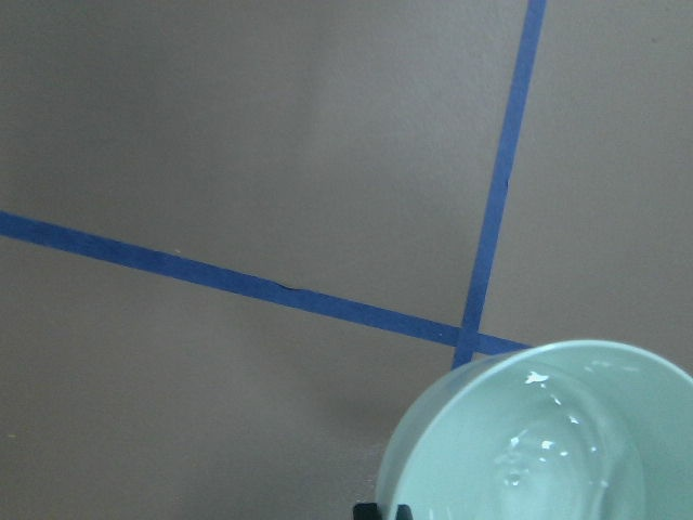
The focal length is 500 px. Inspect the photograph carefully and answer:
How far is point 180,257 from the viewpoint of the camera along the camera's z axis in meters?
0.231

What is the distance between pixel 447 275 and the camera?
0.840ft

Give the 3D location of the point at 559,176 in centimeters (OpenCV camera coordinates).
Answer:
(11.4, -4.6, 26.9)

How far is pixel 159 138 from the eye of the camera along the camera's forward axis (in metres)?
0.229

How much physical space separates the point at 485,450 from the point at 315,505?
0.286 ft

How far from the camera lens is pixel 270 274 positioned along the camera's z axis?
23.9 centimetres

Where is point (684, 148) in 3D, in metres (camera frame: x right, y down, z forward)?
(0.193, -0.064, 0.285)

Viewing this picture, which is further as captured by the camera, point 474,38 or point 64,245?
point 474,38

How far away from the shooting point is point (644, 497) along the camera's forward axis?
0.204m

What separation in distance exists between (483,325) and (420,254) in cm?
5.0

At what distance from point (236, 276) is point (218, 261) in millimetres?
11

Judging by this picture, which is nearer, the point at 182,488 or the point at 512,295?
the point at 182,488

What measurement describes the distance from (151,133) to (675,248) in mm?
285

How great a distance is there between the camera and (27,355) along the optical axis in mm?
218

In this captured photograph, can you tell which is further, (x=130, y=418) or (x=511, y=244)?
(x=511, y=244)

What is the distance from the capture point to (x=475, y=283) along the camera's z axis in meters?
0.259

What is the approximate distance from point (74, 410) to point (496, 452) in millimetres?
187

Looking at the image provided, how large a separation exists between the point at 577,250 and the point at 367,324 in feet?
0.401

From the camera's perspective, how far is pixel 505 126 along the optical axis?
26.2cm

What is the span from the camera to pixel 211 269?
234 mm

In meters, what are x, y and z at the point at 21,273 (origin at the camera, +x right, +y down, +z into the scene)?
(-0.141, 0.005, 0.218)
